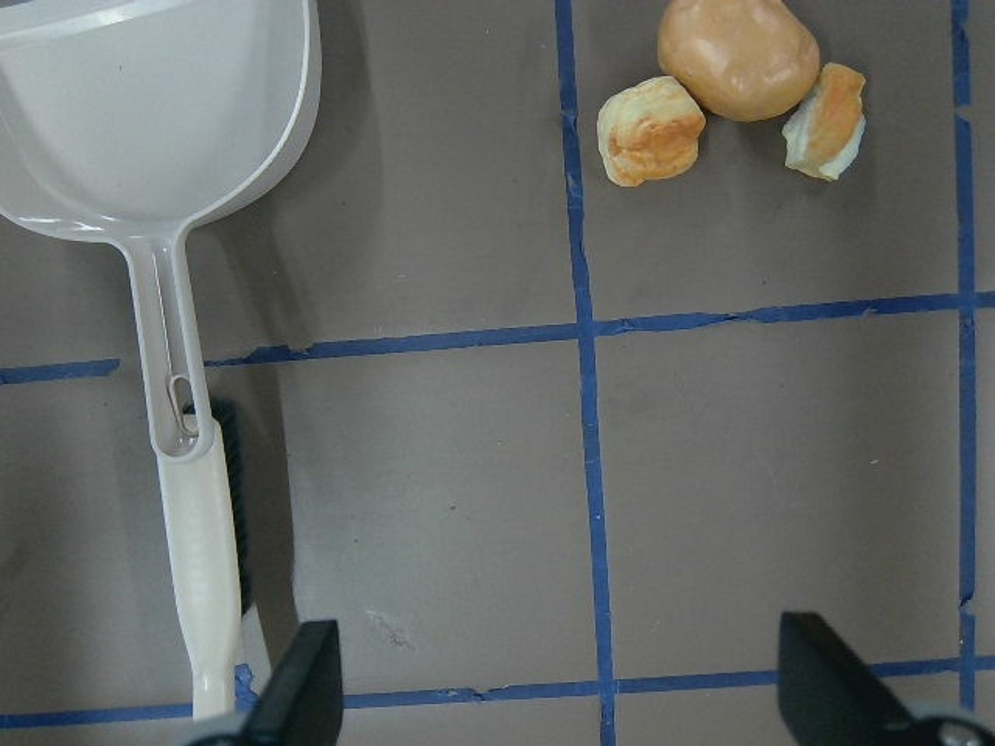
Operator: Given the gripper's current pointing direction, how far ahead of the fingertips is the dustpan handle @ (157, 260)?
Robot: Approximately 25.0 cm.
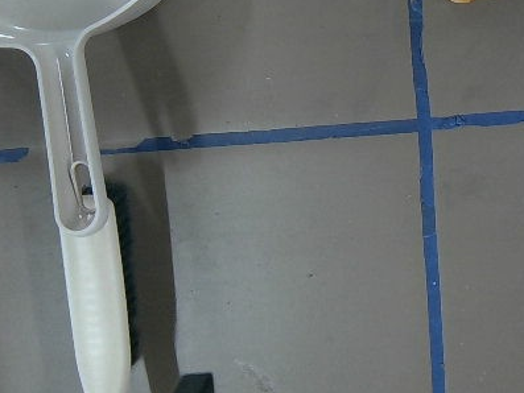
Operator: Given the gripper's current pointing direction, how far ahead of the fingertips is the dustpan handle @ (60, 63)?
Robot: Approximately 24.9 cm.
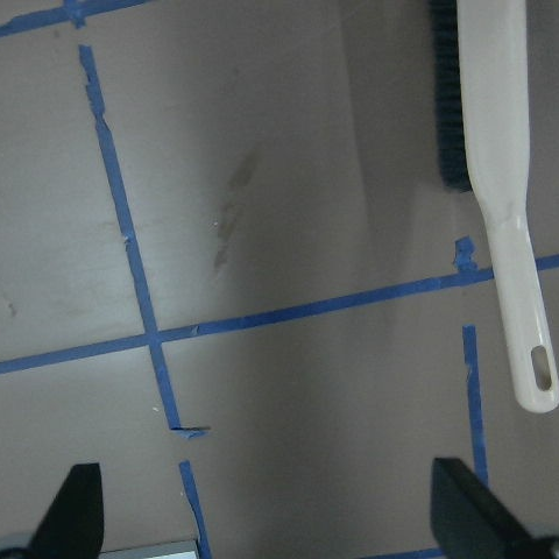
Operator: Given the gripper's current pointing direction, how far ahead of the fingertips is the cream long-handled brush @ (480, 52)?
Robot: Approximately 17.0 cm.
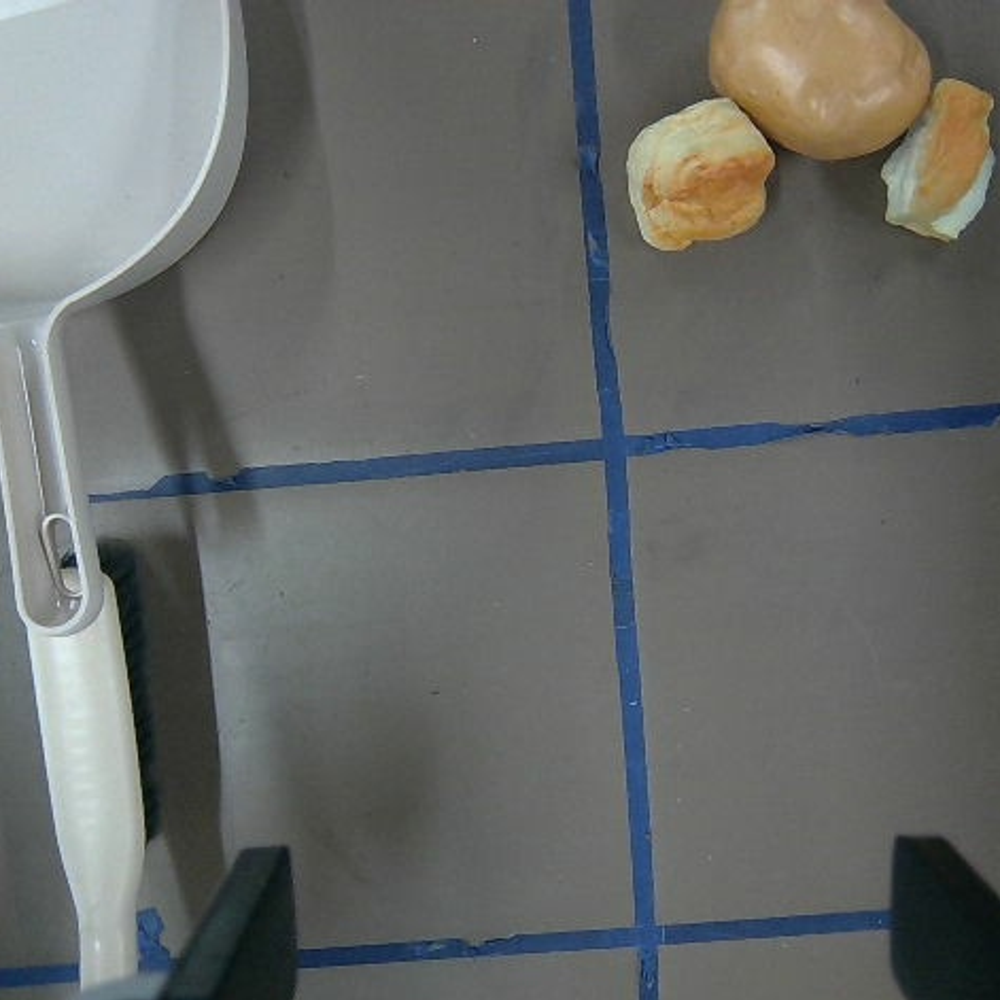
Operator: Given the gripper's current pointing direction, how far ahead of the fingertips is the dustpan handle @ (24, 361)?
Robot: Approximately 24.6 cm.
